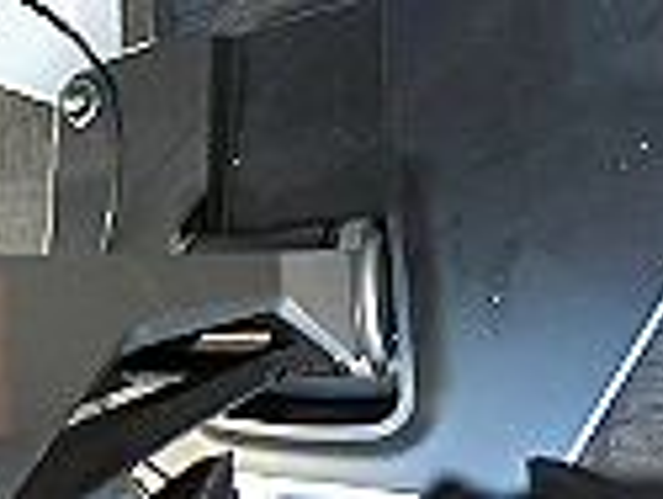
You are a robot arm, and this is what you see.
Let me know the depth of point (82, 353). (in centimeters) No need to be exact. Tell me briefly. Looks like 12cm.
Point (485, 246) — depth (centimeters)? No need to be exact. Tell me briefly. Looks like 38cm.
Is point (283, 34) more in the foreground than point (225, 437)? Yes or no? No.
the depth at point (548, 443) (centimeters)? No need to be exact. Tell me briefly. About 35cm from the camera.
